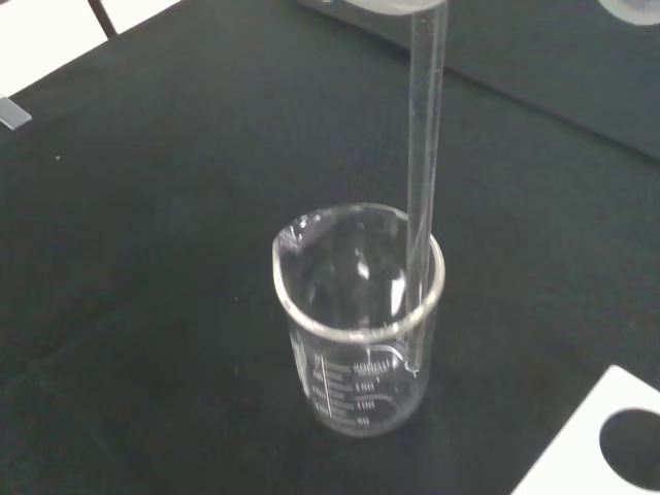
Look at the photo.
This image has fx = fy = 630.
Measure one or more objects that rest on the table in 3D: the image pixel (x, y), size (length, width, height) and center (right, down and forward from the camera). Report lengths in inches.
- clear glass beaker: [362, 358]; [2.6, 2.5, 3.8]; [0.6, 1.5, 11.2] in

